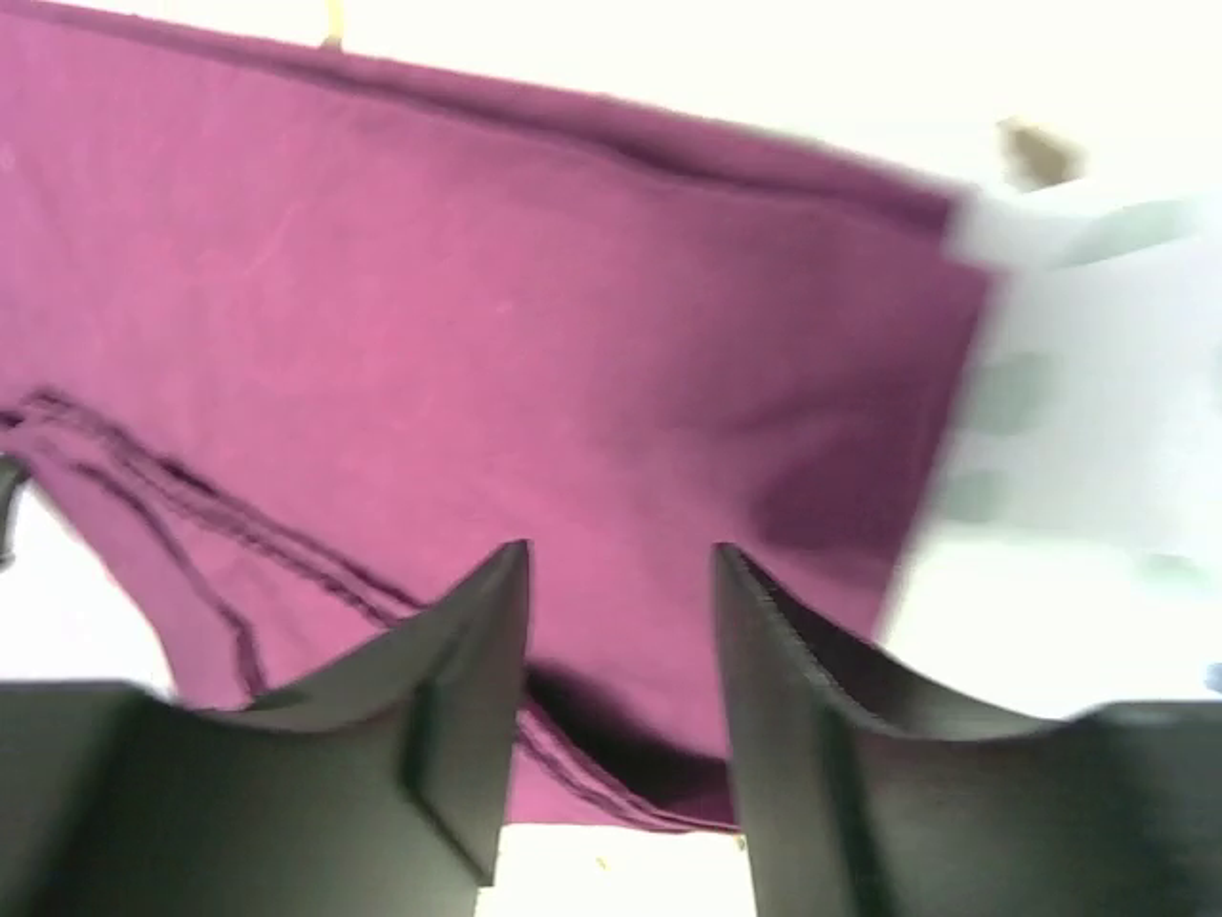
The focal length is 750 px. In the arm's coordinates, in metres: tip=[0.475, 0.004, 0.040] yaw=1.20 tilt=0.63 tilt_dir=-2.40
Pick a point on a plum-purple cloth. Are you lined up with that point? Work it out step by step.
Plum-purple cloth: at (354, 323)
Where the gripper would land if lowered straight down: (688, 490)
Error right in the image ≈ -0.105 m
Error up in the image ≈ 0.015 m
Image right, in the arm's axes = (cos(yaw), sin(yaw)) = (cos(1.20), sin(1.20)) = (0.362, 0.932)
Image up, in the arm's axes = (-sin(yaw), cos(yaw)) = (-0.932, 0.362)
Move = error right × image right + error up × image up = -0.105 × (0.362, 0.932) + 0.015 × (-0.932, 0.362) = (-0.052, -0.092) m
Target = tip + move = (0.475, 0.004) + (-0.052, -0.092) = (0.423, -0.088) m
Distance to move = √((-0.052)² + (-0.092)²) = 0.106 m
Lined up (within 0.02 m)? 0.106 ≥ 0.02, so no
